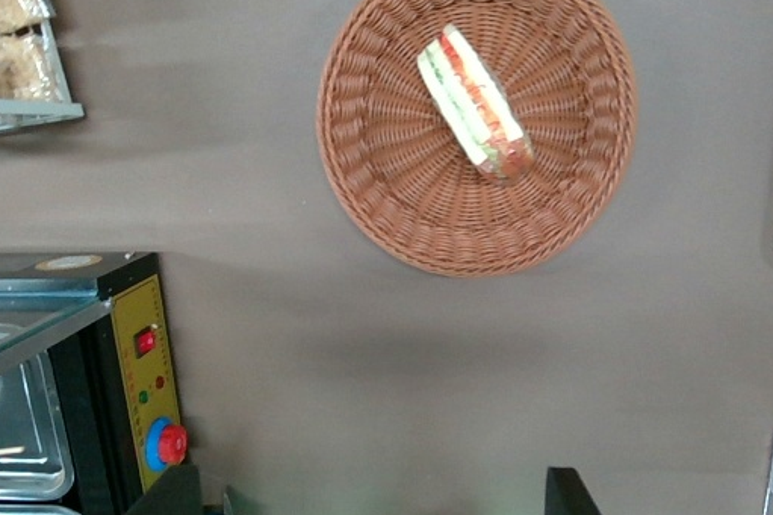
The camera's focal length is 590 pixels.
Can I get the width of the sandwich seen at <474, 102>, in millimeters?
51 mm
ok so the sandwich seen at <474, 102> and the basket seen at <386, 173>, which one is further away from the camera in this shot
The basket
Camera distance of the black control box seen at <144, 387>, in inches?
24.2 in
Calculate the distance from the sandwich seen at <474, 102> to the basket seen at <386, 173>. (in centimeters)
13.9 cm
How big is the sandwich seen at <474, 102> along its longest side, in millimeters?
148 mm
